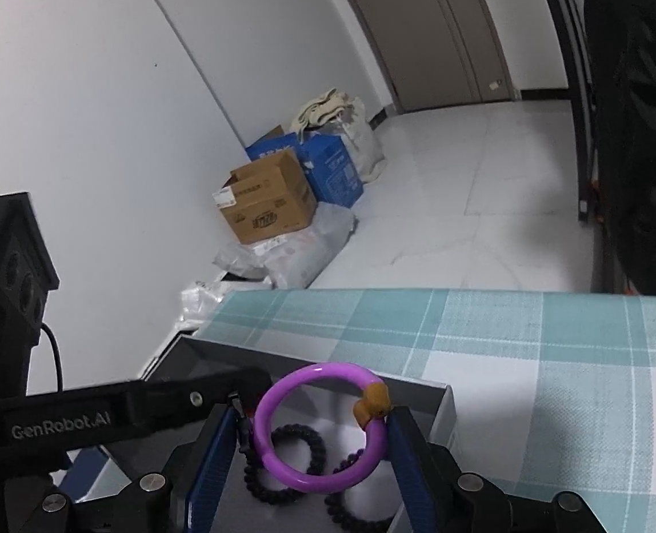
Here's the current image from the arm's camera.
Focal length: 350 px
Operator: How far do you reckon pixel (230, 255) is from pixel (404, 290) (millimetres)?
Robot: I'd say 962 millimeters.
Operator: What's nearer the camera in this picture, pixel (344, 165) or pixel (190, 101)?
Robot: Pixel (190, 101) is in front.
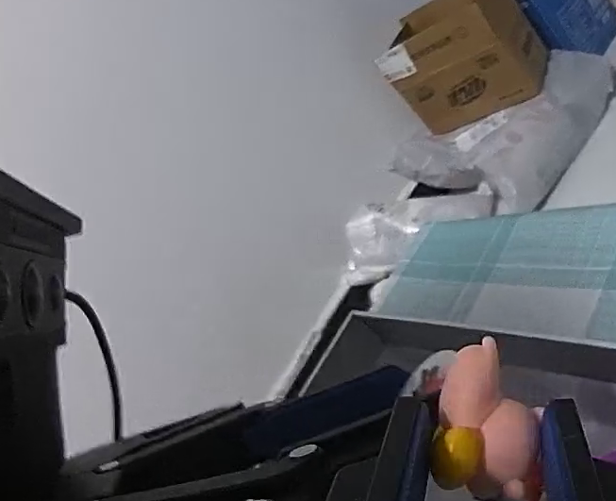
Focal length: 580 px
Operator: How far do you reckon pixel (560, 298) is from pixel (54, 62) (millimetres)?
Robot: I'd say 918 millimeters.
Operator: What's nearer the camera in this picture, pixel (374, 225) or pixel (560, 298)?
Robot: Pixel (560, 298) is in front.
